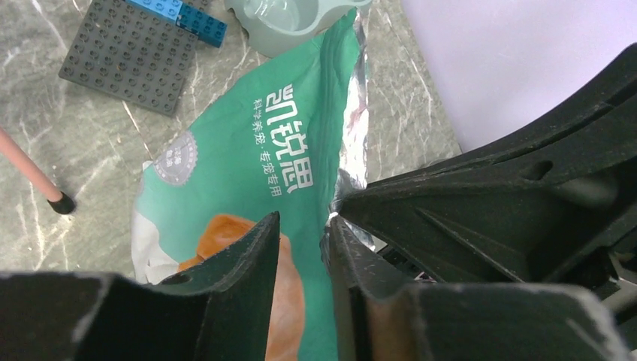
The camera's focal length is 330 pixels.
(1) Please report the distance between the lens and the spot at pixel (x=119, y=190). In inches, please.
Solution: Roughly 16.1 in from the viewpoint.
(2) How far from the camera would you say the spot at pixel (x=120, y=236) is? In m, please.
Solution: That's 0.403 m.
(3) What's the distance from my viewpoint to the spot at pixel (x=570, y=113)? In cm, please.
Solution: 11.1 cm from the camera.
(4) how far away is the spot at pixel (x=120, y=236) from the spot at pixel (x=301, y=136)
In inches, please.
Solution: Just about 13.4 in.
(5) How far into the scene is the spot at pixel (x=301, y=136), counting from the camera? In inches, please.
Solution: About 7.0 in from the camera.
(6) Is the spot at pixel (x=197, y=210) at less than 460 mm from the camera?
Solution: yes
